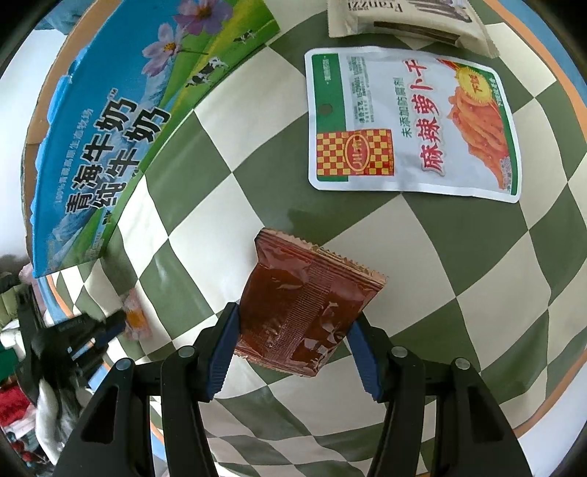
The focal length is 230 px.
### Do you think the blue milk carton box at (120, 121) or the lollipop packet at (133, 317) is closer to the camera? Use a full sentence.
Comparing how far the blue milk carton box at (120, 121) and the lollipop packet at (133, 317) are from the camera, the nearer is the blue milk carton box.

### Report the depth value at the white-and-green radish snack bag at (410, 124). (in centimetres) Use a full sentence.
Relative to the camera, the white-and-green radish snack bag at (410, 124) sits at a depth of 11.7 centimeters.

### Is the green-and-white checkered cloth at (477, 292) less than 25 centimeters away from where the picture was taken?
Yes.

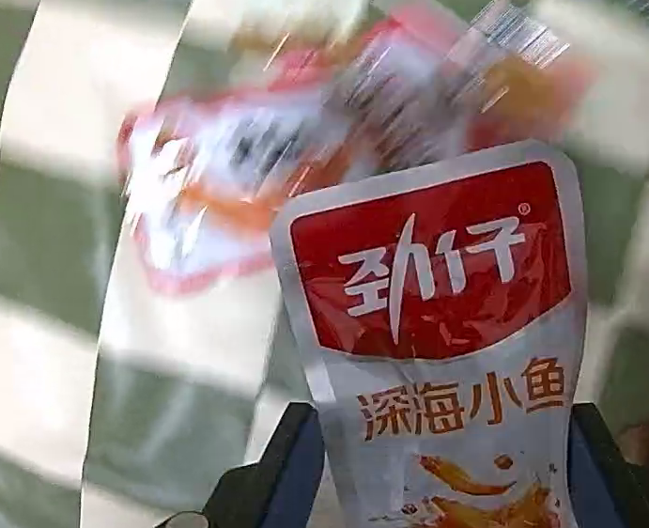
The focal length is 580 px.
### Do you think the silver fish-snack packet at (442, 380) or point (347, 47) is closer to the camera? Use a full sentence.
Comparing how far the silver fish-snack packet at (442, 380) and point (347, 47) are from the camera, the nearer is the silver fish-snack packet at (442, 380).

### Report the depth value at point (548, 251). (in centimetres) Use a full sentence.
Relative to the camera, point (548, 251) sits at a depth of 10.8 centimeters.

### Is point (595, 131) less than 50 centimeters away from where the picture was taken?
Yes.

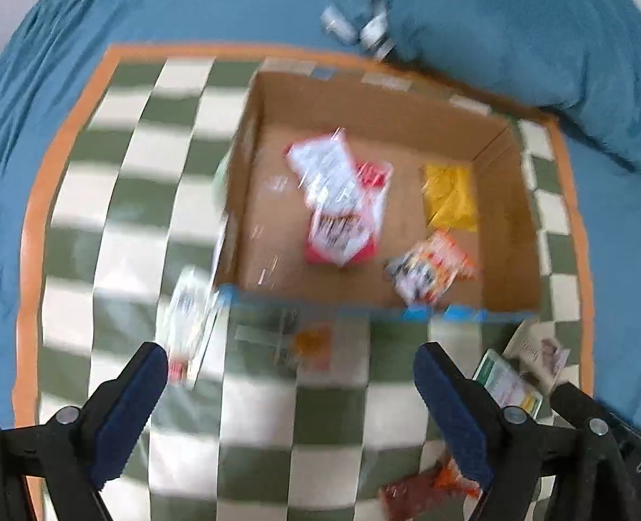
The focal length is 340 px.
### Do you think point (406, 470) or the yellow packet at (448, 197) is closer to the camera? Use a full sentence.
Comparing how far point (406, 470) and the yellow packet at (448, 197) are from the camera, the nearer is point (406, 470).

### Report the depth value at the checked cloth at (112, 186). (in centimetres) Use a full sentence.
Relative to the camera, the checked cloth at (112, 186) sits at a depth of 34.8 centimeters.

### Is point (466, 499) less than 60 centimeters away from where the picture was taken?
Yes.

